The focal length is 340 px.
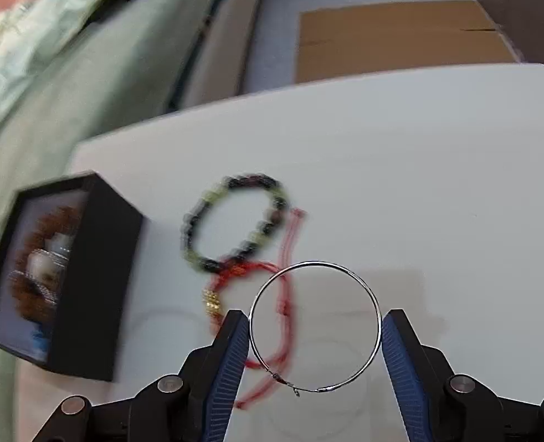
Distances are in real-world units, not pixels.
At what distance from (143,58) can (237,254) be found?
0.40 meters

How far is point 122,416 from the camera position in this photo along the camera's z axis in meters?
0.07

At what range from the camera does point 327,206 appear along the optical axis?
0.626ft

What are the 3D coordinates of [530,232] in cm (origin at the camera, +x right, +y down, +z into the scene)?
(13.5, 0.5, 14.2)

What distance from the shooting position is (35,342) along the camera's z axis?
190 millimetres

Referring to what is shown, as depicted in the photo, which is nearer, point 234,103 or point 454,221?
point 454,221

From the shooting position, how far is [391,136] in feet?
0.65

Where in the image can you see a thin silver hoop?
(366, 288)

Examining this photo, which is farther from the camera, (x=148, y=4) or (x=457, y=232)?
(x=148, y=4)

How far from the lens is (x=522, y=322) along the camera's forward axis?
0.12 meters

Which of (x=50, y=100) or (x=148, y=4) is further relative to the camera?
(x=148, y=4)

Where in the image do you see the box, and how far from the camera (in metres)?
(97, 278), 0.185 metres

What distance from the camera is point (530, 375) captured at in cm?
11.2

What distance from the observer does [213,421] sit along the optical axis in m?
0.07

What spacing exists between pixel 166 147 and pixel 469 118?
8.81 inches

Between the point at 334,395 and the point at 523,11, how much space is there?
1010mm

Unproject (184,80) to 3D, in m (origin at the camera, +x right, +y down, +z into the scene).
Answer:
(-0.172, -0.267, 0.599)

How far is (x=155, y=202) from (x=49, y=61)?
0.58 metres

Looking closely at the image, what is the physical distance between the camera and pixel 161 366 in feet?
0.58
